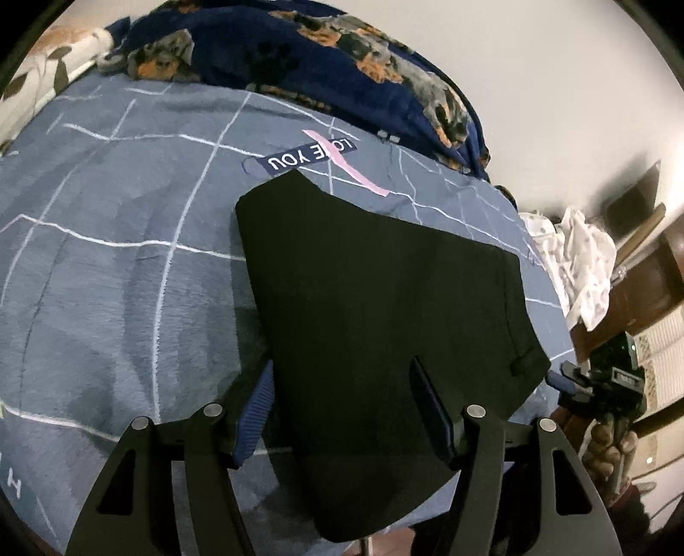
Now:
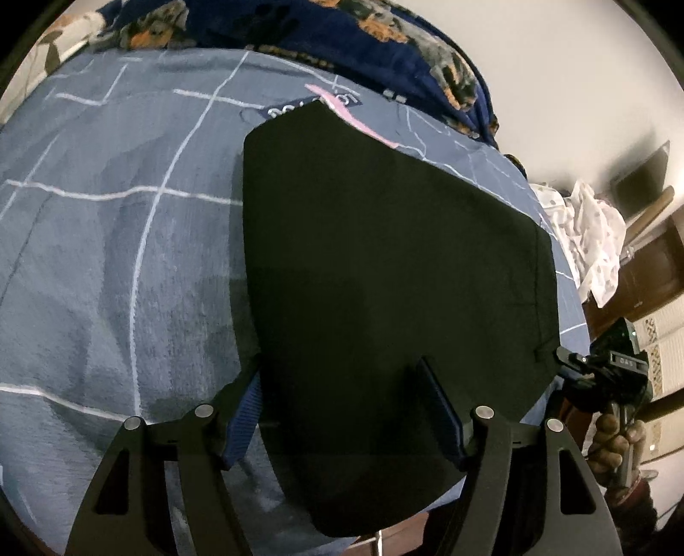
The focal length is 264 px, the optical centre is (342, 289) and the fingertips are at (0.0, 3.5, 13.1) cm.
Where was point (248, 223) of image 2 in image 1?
[252, 275]
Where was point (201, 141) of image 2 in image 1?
[207, 194]
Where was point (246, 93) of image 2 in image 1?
[248, 140]
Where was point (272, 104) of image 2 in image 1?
[272, 153]
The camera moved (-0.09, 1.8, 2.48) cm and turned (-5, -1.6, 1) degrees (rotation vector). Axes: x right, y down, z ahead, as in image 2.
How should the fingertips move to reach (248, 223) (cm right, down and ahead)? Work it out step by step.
Match in image 1: (252, 275)
Lens distortion: too large to triangulate
Depth ≈ 12.0 cm
Right of the camera ≈ -4.6 cm
Down from the camera ≈ -3.2 cm
Offset = (right, down, depth) - fingertips = (-4.6, -3.2, 12.0) - (0.0, 3.5, 13.1) = (-4.6, -6.7, -1.1) cm
Between the fingers? no
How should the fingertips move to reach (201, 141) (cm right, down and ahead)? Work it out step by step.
Match in image 1: (207, 194)
Lens distortion: too large to triangulate
Depth ≈ 14.2 cm
Right of the camera ≈ -9.8 cm
Down from the camera ≈ -10.2 cm
Offset = (right, down, depth) - fingertips = (-9.8, -10.2, 14.2) - (0.0, 3.5, 13.1) = (-9.8, -13.7, 1.1) cm
Between the fingers? no
